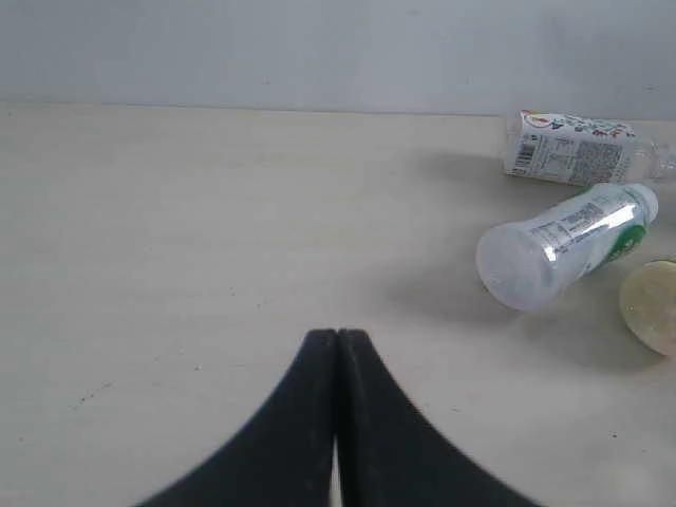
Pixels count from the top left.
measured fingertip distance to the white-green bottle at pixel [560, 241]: 29.0 centimetres
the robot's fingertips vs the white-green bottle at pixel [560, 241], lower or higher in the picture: lower
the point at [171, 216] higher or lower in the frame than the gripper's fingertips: higher
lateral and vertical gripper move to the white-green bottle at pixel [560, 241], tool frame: right 15.4 centimetres, down 6.3 centimetres
